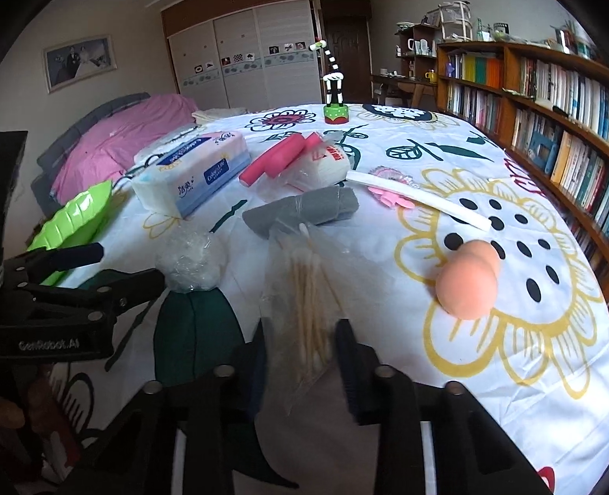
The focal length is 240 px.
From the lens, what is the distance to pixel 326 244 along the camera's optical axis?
0.163m

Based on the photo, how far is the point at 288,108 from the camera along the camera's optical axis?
1.738 feet

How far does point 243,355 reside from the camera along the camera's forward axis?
86 mm

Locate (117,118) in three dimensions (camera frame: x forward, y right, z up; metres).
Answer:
(1.347, -1.536, 1.110)

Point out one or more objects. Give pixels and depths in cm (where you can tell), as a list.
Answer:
- peach sponge (469, 281): 10.5 cm
- grey rolled cloth (305, 210): 17.2 cm
- crumpled clear wrap (192, 263)
- white strip (416, 196): 18.7 cm

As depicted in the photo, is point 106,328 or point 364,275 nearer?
point 106,328

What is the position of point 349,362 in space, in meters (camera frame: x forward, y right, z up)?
(0.084, 0.017, -0.044)

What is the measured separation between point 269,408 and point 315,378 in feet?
0.093

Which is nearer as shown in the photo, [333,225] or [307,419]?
[307,419]

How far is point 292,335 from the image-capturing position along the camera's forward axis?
120mm

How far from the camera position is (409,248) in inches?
6.52

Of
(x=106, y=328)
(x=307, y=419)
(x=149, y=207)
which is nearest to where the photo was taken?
(x=106, y=328)

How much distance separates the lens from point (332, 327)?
0.123m

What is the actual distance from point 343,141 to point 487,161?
0.221m

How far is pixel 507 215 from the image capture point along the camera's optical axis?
0.181 m

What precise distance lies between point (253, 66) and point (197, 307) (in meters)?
3.888

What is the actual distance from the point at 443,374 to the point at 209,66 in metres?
4.238

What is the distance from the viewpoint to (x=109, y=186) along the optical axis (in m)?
0.261
